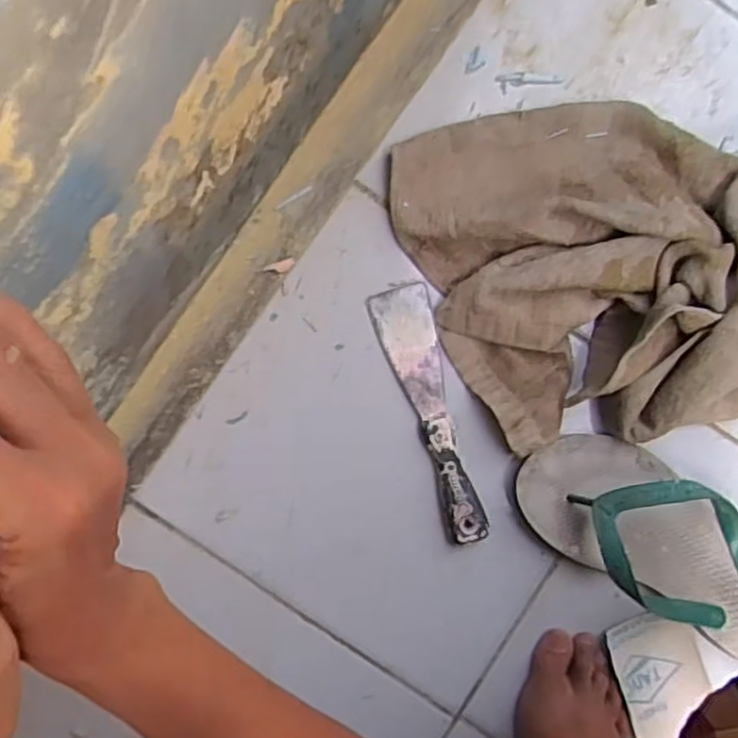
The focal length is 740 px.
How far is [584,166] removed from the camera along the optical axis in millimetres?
585

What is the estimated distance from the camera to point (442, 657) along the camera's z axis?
56.8 cm

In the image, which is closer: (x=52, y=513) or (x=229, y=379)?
(x=52, y=513)

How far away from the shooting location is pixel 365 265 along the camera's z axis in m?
0.587

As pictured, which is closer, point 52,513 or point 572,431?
point 52,513

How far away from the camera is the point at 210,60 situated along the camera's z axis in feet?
1.187

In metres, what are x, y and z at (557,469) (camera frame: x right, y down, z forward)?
(0.144, 0.077, 0.564)

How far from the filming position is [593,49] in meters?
0.604

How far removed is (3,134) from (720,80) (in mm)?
564

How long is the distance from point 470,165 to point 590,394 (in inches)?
7.85

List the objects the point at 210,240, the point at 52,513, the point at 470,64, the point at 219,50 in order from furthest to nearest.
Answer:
1. the point at 470,64
2. the point at 210,240
3. the point at 219,50
4. the point at 52,513

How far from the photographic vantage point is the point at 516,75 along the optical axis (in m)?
0.599

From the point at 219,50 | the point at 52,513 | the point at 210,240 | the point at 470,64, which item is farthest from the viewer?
the point at 470,64

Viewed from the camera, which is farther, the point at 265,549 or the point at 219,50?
the point at 265,549

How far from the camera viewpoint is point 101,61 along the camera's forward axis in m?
0.281

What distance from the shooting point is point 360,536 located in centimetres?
57.1

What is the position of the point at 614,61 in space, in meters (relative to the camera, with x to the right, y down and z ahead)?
(0.201, -0.251, 0.603)

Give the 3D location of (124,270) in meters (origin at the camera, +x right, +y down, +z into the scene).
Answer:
(-0.138, -0.056, 0.423)

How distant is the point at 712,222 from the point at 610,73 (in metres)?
0.150

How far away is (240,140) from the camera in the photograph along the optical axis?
465mm

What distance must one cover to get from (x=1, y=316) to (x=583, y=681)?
492mm

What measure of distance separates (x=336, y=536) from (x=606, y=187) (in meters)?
0.341

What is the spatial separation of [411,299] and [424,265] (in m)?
0.029
